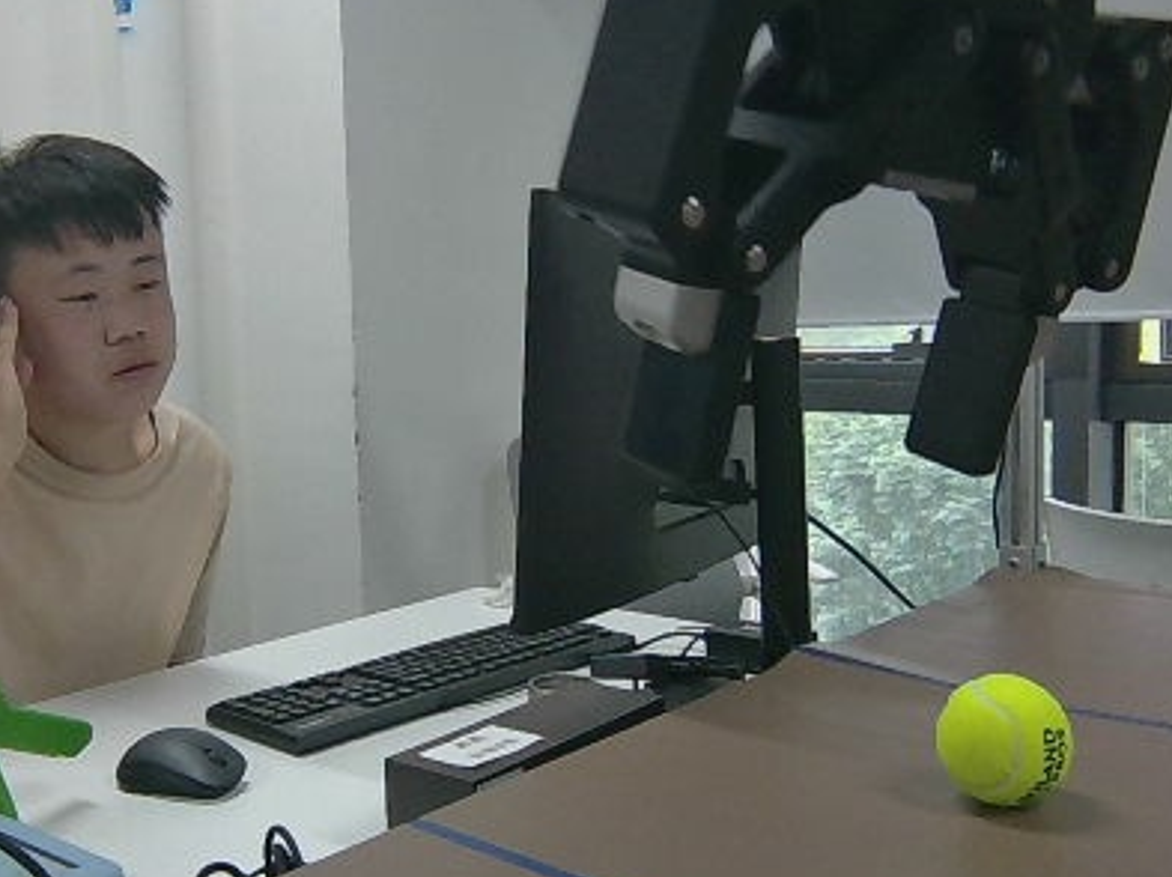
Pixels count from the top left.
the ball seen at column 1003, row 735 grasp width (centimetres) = 6.6
